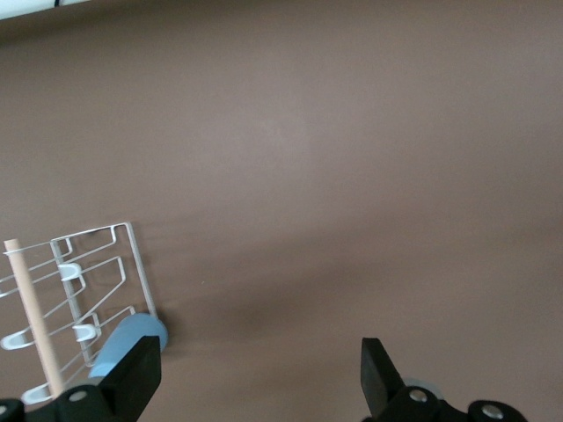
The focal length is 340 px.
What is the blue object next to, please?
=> The white wire rack
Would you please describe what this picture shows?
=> A white wire rack with a light wooden-looking rod and a blue object beside it sit on a plain brownish surface, with the black fingers of a gripper at the bottom.
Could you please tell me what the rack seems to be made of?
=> It seems to be made mostly of white coated wire, with a rod that looks like wood.
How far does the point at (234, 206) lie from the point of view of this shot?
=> 555 millimetres
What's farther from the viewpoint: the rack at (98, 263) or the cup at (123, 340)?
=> the rack
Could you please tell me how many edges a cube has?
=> A cube has twelve edges.
